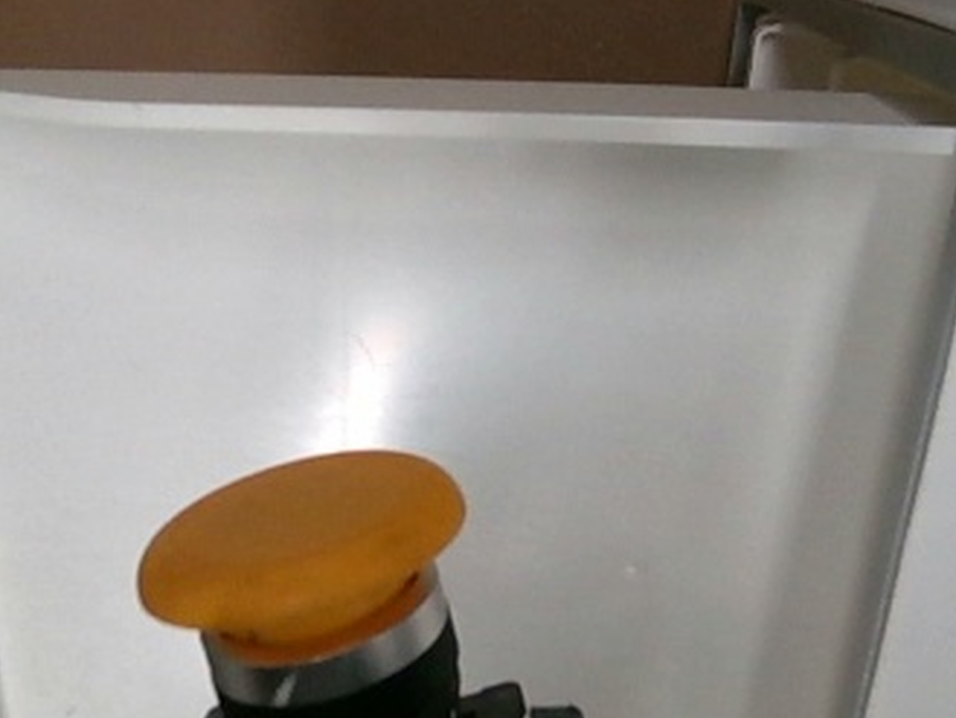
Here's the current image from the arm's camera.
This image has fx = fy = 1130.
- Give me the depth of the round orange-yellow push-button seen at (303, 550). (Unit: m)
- 0.127 meters
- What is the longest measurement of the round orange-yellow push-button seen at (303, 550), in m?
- 0.039 meters
